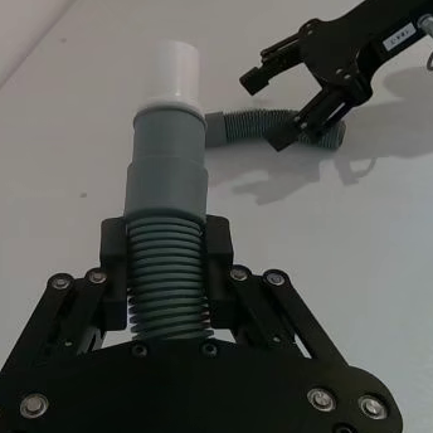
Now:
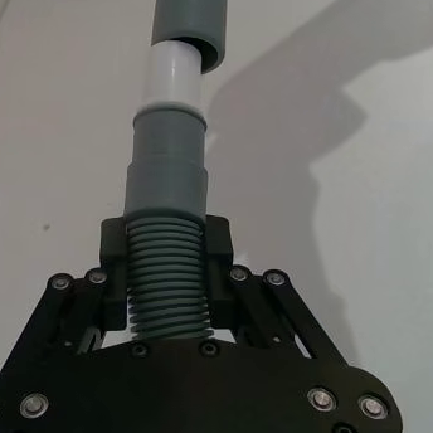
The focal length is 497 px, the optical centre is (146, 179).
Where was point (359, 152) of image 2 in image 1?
[397, 221]
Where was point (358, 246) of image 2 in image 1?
[373, 305]
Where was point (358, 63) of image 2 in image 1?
[418, 138]
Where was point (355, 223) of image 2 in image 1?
[376, 284]
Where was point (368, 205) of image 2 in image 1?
[393, 272]
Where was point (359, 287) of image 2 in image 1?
[365, 343]
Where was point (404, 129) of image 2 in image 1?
out of view
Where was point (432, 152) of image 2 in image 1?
out of view
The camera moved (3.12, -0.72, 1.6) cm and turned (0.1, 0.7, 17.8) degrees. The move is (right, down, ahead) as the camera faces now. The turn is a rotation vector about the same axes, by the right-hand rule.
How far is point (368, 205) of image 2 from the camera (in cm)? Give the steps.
Same point in image 1: (393, 272)
Lens distortion: small
Without the rotation = (393, 272) rotated by (-0.1, -0.7, -17.8) degrees = (402, 194)
Shift in x = 402 - 368 = 34 px
Pixels from centre = 402 - 146 = 256 px
Depth = (focal length * move right - pixels from centre * move ahead) / shift = (497 * 3.12 - 256 * 1.6) / 34 = (1550.64 - 409.6) / 34 = 1141.04 / 34 = 33.6 cm
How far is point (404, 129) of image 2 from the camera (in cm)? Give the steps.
Same point in image 1: out of view, so can't triangulate
Estimated depth ≈ 35.1 cm
